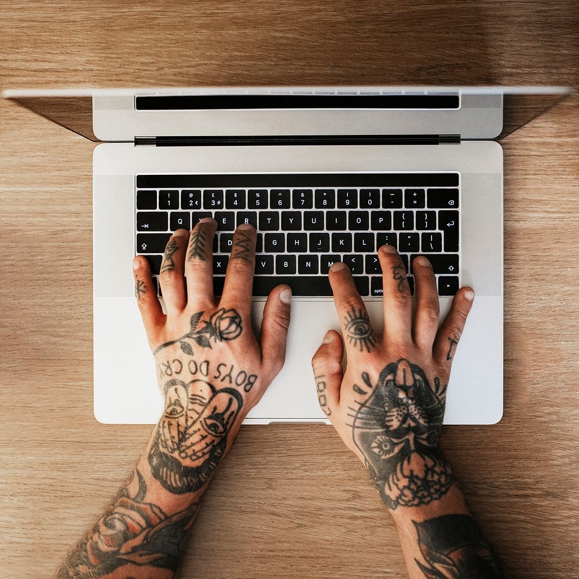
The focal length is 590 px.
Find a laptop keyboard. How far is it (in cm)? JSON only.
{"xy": [309, 223], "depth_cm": 50.8}
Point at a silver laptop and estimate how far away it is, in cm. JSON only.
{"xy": [299, 216], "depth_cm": 50.8}
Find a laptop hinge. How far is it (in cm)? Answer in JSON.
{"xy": [304, 139], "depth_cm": 50.4}
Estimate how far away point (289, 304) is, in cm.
50.9
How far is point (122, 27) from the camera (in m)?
0.51
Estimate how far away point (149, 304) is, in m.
0.51
